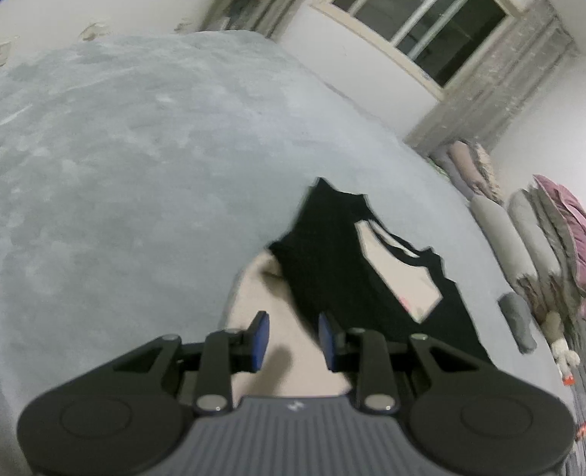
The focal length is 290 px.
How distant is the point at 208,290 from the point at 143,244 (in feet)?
0.171

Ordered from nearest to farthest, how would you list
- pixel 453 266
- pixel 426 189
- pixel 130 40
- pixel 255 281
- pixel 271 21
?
pixel 255 281, pixel 130 40, pixel 453 266, pixel 426 189, pixel 271 21

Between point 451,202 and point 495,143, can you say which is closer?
point 451,202

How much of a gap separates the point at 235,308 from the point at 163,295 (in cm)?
4.6

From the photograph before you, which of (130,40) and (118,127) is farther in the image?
(130,40)

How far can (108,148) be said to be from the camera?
0.624ft

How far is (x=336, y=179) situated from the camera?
414 millimetres

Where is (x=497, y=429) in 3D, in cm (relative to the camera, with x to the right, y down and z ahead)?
(4.4, 4.1, 3.8)

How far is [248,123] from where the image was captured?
1.212 ft

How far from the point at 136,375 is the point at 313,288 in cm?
16.2

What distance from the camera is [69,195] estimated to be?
14.5 centimetres

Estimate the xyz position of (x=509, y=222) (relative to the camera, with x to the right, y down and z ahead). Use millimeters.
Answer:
(964, -82, 996)

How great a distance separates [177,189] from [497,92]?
2.596 m

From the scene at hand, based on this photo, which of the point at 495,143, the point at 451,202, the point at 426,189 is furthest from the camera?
the point at 495,143

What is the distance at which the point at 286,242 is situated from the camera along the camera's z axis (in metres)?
0.229

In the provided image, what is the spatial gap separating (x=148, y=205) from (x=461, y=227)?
876mm

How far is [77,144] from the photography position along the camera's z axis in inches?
6.72

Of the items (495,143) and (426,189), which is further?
(495,143)

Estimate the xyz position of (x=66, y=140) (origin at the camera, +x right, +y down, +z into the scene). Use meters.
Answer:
(-0.183, -0.082, 0.165)

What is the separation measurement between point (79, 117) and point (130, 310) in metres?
0.192

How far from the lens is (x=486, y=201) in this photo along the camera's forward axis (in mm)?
1149

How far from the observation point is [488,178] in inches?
64.07

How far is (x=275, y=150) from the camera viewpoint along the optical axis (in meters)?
0.358
